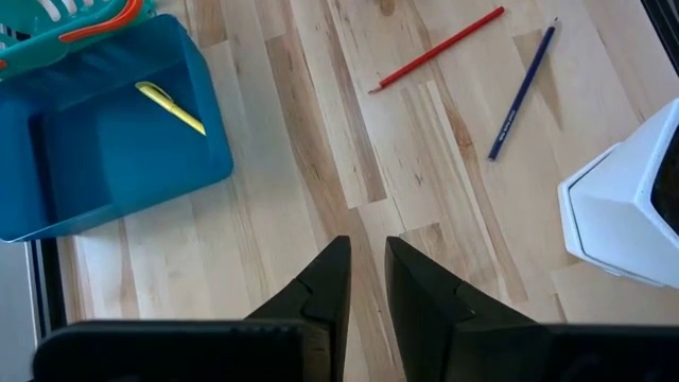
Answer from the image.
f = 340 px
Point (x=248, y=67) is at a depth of 0.423 m.
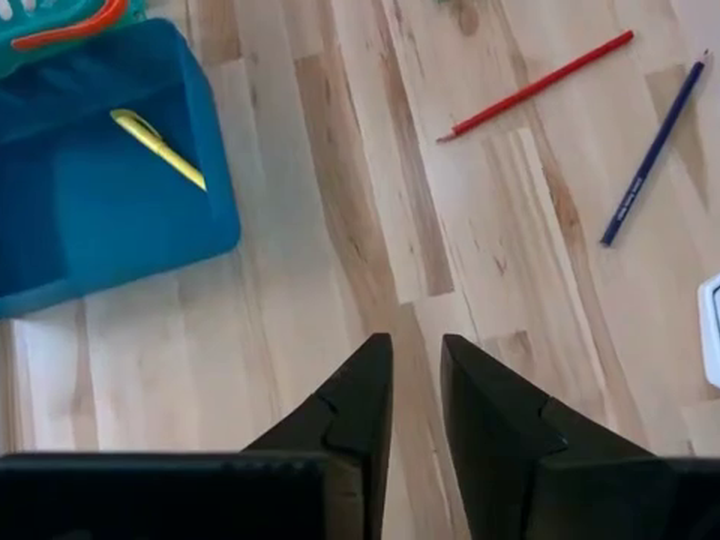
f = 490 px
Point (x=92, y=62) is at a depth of 0.408 m.
